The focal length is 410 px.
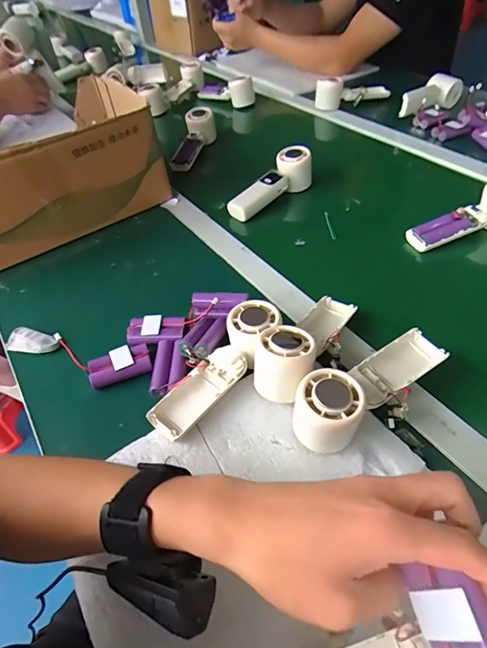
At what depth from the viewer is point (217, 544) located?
8.26 inches

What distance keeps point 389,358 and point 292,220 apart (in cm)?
39.5

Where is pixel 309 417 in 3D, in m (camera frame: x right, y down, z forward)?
(0.054, 0.076, 0.333)

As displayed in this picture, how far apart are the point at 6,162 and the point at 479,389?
70.2 cm

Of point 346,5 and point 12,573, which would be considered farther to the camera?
point 346,5

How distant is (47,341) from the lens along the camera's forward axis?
1.582 ft

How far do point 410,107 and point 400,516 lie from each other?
84.7cm

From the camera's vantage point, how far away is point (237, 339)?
419 mm

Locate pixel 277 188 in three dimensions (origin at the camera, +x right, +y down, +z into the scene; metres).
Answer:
(0.054, -0.216, 0.653)

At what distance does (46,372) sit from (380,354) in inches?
14.23

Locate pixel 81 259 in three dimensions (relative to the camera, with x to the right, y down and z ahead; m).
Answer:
(-0.240, -0.096, 0.608)

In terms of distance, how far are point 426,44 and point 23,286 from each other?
1.07 m

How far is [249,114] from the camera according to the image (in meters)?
0.99

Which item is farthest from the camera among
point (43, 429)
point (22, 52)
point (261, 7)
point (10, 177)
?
point (261, 7)

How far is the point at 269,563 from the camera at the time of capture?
0.645 ft

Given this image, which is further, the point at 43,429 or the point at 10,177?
the point at 10,177

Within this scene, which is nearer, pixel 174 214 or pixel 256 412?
pixel 256 412

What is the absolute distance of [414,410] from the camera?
0.39 m

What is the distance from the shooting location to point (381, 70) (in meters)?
1.06

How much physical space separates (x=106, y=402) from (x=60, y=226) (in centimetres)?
29.8

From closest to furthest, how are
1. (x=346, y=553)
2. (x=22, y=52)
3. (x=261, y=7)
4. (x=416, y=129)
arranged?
1. (x=346, y=553)
2. (x=416, y=129)
3. (x=22, y=52)
4. (x=261, y=7)

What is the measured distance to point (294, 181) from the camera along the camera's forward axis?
67.5 centimetres

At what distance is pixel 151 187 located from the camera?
66.1 centimetres
